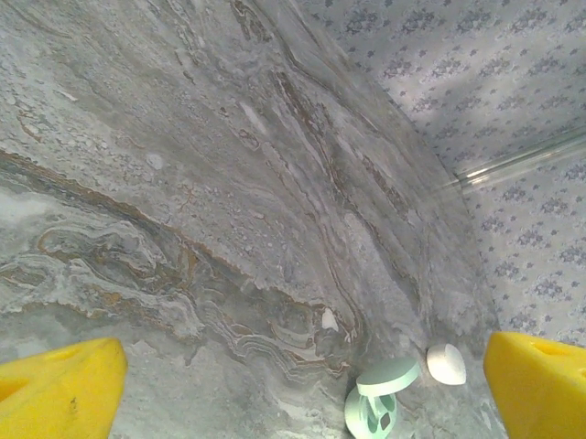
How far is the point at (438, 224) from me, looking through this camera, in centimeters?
about 61.7 centimeters
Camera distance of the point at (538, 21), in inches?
about 21.8 inches
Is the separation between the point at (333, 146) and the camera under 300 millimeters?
no
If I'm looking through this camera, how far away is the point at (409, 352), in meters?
about 0.383 meters
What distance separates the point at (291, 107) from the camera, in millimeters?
about 360 millimeters
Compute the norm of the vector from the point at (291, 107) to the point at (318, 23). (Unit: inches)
about 8.3 inches
